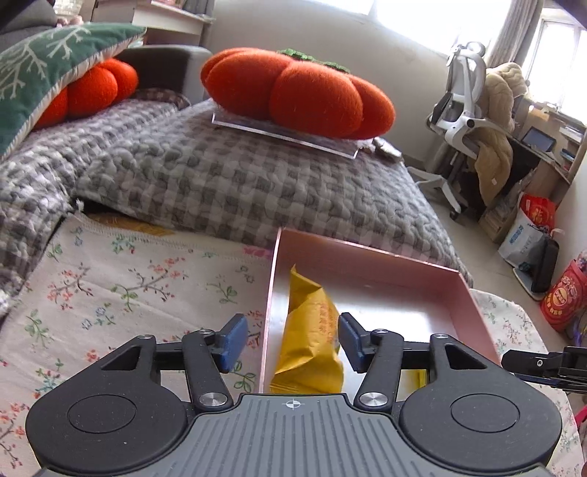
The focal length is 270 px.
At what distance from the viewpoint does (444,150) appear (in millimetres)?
1788

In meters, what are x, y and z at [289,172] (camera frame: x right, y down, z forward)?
(-0.007, -0.103, 0.337)

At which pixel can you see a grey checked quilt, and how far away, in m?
(239,176), 0.311 m

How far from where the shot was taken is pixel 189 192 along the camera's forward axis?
0.979 feet

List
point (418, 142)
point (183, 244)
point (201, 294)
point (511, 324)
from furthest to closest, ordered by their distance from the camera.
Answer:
point (418, 142), point (511, 324), point (183, 244), point (201, 294)

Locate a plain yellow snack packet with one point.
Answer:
(312, 338)

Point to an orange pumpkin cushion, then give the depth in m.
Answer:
[297, 92], 0.328 m

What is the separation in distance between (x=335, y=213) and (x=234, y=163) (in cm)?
13.7

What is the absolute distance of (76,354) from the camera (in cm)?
15.8

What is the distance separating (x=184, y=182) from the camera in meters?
0.297

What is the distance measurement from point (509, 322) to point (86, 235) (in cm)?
63.0

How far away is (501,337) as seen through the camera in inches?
12.57

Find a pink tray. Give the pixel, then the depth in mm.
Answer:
[367, 257], 309 mm

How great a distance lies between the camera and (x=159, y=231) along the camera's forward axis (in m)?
0.291

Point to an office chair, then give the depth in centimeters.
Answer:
(459,110), 129.4 centimeters

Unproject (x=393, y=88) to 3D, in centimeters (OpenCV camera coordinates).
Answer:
(79.2, -131.5, 179.6)

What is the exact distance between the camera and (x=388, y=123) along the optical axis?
0.420 meters

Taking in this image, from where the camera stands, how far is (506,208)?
1.418 m

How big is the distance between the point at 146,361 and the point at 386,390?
0.072 m

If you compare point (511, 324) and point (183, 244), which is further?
point (511, 324)

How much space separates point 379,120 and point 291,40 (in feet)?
5.769

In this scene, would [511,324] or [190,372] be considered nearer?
[190,372]
